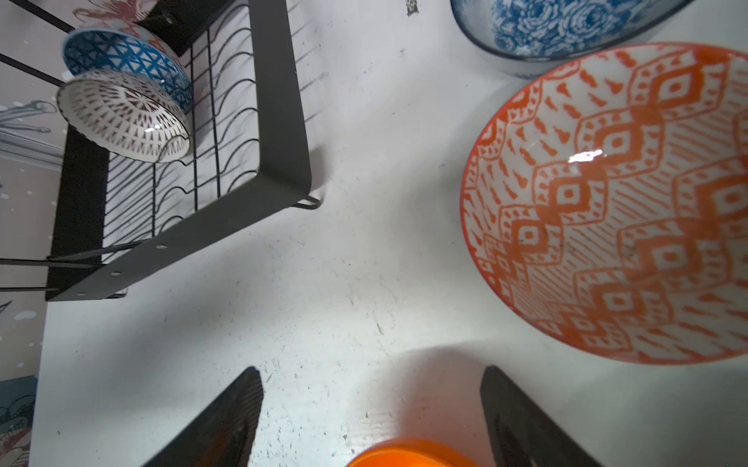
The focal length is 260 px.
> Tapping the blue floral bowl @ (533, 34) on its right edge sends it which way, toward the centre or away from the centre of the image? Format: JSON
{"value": "toward the centre"}
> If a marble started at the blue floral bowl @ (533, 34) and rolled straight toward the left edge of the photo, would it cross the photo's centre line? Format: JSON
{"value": "yes"}
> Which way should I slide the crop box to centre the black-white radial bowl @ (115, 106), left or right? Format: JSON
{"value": "left"}
